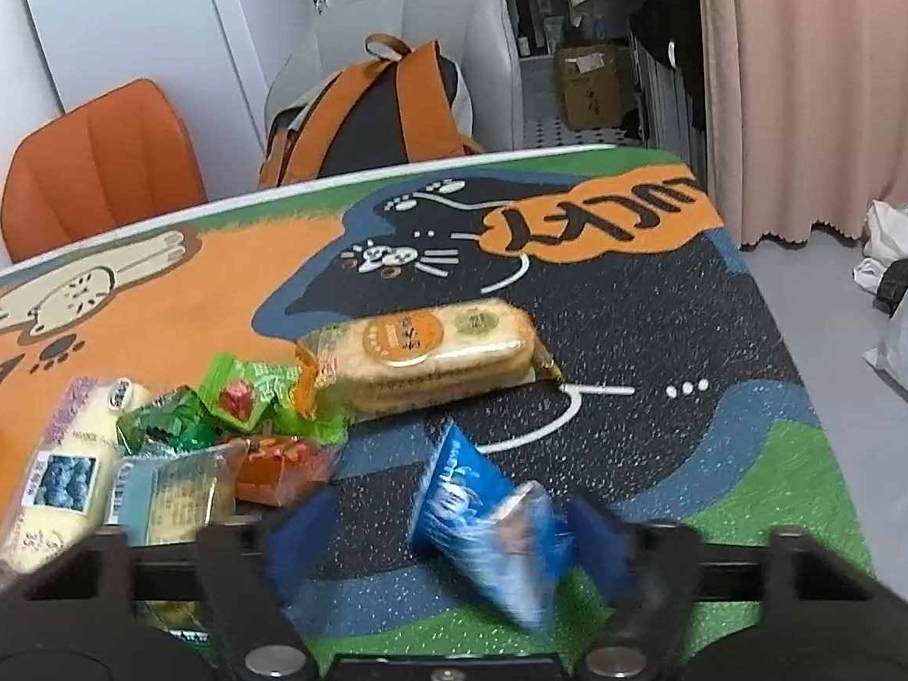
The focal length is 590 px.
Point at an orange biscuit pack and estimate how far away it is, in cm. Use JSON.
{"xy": [438, 347], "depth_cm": 22.1}
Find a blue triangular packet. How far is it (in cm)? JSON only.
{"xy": [491, 541], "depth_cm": 14.6}
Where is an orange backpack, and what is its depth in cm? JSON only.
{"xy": [374, 106], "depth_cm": 74.7}
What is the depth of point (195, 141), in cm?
110.7
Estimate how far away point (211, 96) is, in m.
1.046
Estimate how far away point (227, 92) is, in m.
1.044
